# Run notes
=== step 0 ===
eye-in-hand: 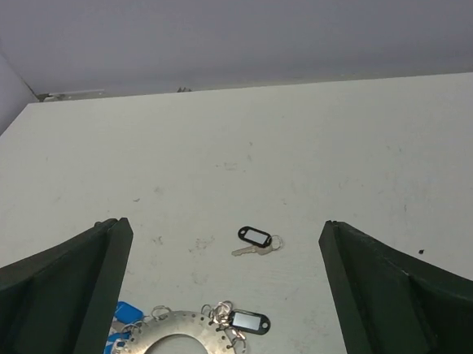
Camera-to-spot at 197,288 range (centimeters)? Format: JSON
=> {"estimate_cm": 43.9}
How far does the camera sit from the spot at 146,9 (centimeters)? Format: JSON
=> {"estimate_cm": 66.1}
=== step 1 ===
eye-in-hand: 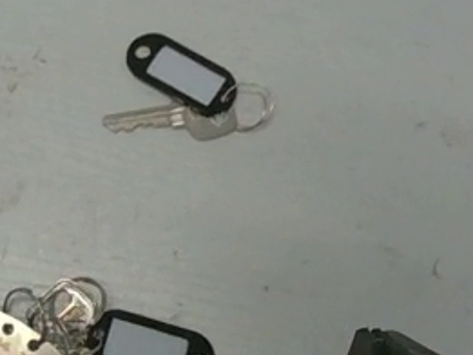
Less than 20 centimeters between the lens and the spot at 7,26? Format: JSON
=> {"estimate": false}
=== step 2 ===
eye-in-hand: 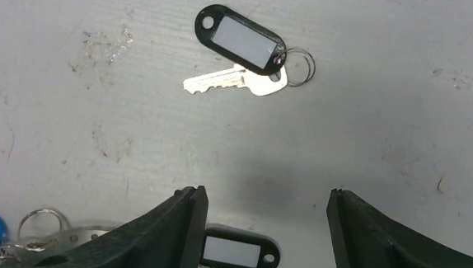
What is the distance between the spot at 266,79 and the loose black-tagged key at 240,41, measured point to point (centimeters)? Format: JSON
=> {"estimate_cm": 2.3}
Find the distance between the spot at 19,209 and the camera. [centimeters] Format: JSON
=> {"estimate_cm": 21.3}
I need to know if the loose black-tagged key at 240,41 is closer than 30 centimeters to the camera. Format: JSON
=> {"estimate": true}
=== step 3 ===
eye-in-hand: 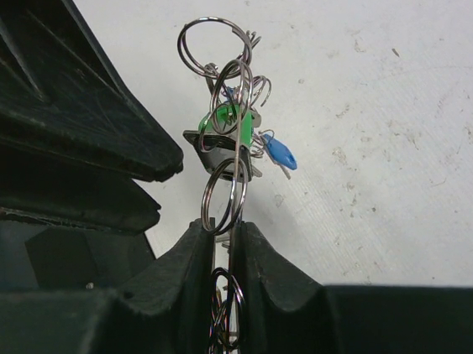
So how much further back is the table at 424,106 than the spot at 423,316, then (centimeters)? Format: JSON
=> {"estimate_cm": 35.8}
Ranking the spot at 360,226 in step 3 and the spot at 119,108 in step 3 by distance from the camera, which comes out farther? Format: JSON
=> {"estimate": "spot at 360,226 in step 3"}
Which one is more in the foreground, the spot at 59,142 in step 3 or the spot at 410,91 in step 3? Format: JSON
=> {"estimate": "spot at 59,142 in step 3"}
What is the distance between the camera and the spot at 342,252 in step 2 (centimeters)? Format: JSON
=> {"estimate_cm": 12.1}
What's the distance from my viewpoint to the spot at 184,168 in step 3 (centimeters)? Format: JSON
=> {"estimate_cm": 41.6}
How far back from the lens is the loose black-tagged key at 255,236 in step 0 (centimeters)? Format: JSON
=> {"estimate_cm": 46.5}
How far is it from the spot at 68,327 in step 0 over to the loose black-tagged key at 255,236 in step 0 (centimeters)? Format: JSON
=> {"estimate_cm": 37.9}
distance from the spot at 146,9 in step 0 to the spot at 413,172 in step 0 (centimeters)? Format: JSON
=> {"estimate_cm": 54.1}
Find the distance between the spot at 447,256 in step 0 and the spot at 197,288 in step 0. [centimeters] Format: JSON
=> {"estimate_cm": 29.2}
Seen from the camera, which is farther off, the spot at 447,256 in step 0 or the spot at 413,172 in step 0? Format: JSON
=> {"estimate": "spot at 413,172 in step 0"}
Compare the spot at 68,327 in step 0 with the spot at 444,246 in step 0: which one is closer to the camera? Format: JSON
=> {"estimate": "spot at 68,327 in step 0"}
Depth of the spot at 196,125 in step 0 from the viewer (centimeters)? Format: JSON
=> {"estimate_cm": 65.6}
